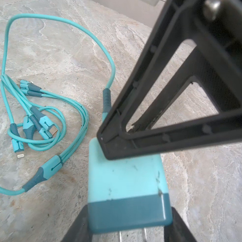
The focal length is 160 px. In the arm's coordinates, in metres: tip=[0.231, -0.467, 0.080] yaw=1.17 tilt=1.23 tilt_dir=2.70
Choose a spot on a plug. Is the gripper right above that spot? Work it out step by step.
Plug: pixel (125, 186)
Spot straight below the gripper: (124, 214)
Gap right in the picture: about -0.002 m
Gap up in the picture: about 0.006 m
Picture right, in the arm's axes = (cos(yaw), sin(yaw)) = (cos(1.17), sin(1.17)) = (0.390, 0.921)
Picture up, in the arm's axes = (-sin(yaw), cos(yaw)) = (-0.921, 0.390)
Move = gap right * picture right + gap up * picture up = -0.002 * (0.390, 0.921) + 0.006 * (-0.921, 0.390) = (-0.006, 0.000) m
Target = tip + move = (0.231, -0.467) + (-0.006, 0.000) = (0.225, -0.467) m
Length of the move = sqrt((-0.006)^2 + 0.000^2) = 0.006 m
Lined up (within 0.02 m)? 0.006 < 0.02, so yes
